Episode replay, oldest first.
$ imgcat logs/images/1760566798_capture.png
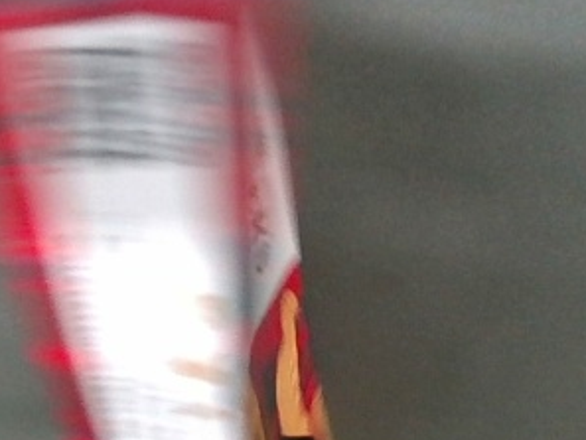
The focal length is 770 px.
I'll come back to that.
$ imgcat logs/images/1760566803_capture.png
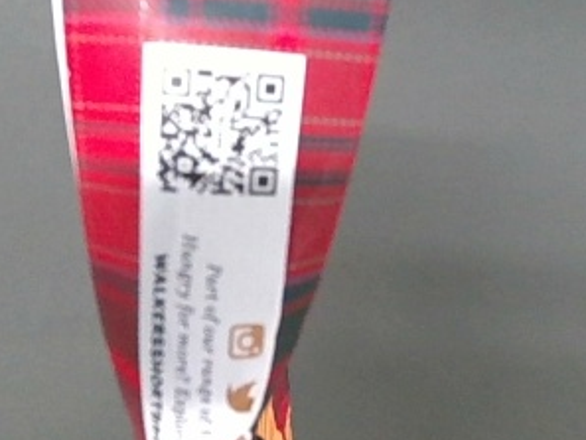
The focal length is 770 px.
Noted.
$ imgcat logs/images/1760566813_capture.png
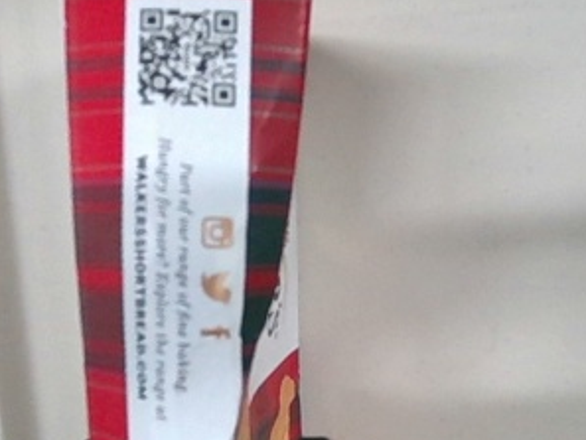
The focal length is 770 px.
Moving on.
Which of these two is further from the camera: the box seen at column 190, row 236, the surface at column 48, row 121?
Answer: The surface at column 48, row 121.
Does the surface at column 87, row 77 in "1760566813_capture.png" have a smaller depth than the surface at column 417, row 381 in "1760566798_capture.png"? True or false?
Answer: True.
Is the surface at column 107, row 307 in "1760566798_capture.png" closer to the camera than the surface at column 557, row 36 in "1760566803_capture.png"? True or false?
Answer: True.
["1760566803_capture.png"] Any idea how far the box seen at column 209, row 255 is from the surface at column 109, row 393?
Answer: Around 43.3 cm.
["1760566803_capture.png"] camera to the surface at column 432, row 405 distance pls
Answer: Around 52.2 cm.
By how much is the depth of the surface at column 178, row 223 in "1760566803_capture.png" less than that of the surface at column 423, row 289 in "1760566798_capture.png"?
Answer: 12.0 cm.
